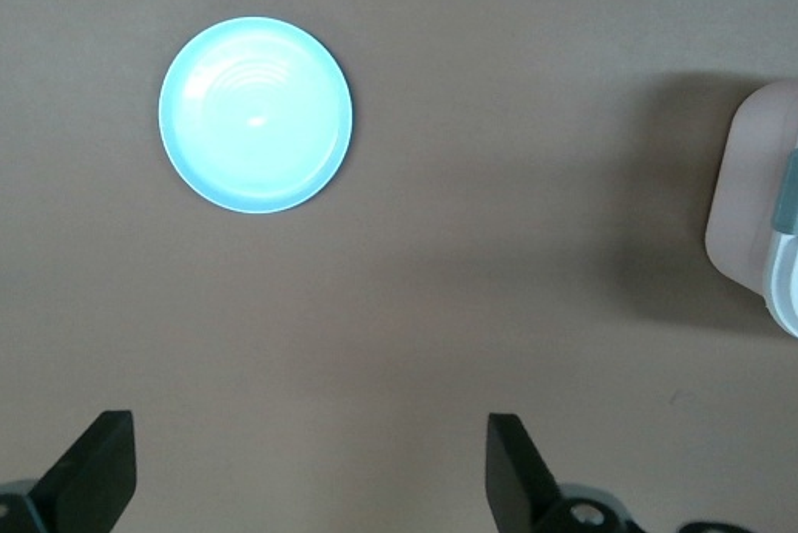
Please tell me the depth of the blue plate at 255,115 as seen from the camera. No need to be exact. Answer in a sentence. The camera is 0.59 m from the blue plate at 255,115.
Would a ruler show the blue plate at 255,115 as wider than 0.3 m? no
